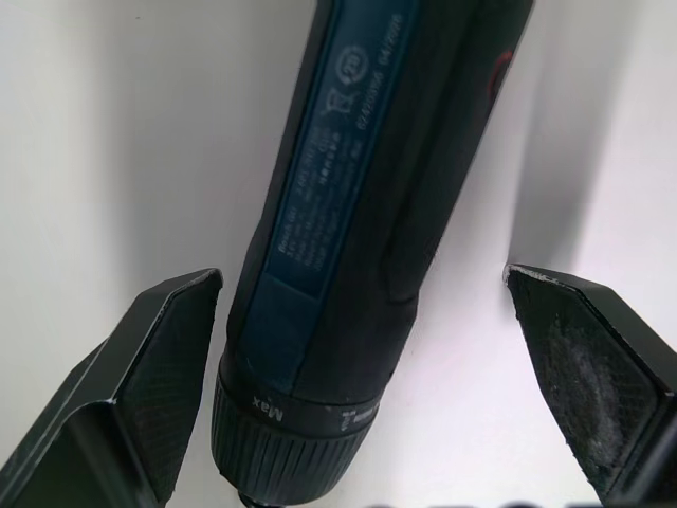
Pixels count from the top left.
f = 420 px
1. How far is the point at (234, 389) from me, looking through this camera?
~0.083 metres
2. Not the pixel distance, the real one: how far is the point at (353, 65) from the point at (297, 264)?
~0.032 metres
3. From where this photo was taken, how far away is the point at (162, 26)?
~0.095 metres
